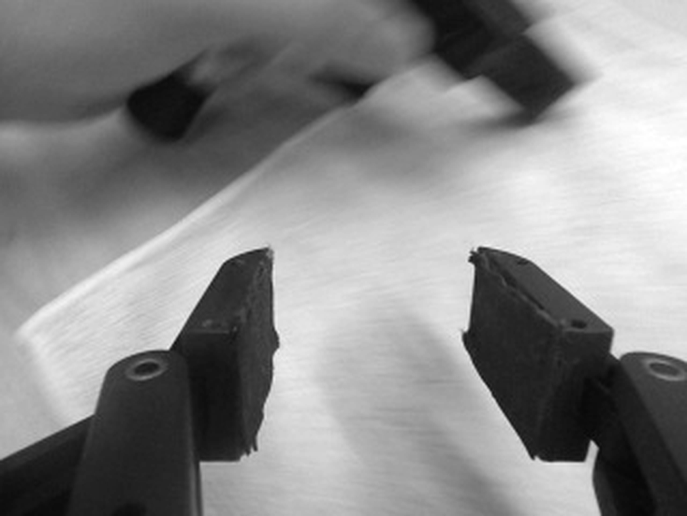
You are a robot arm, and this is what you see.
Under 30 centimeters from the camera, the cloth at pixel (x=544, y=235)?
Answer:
Yep
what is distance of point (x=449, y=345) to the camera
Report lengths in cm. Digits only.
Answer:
13.3
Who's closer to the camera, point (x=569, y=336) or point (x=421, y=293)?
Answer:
point (x=569, y=336)
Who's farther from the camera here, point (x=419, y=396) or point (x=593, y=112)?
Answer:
point (x=593, y=112)
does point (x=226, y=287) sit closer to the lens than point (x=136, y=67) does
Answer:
Yep
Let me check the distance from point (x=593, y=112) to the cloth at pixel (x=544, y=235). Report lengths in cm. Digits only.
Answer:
6.4
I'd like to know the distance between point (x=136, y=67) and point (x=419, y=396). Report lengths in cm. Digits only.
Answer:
12.2
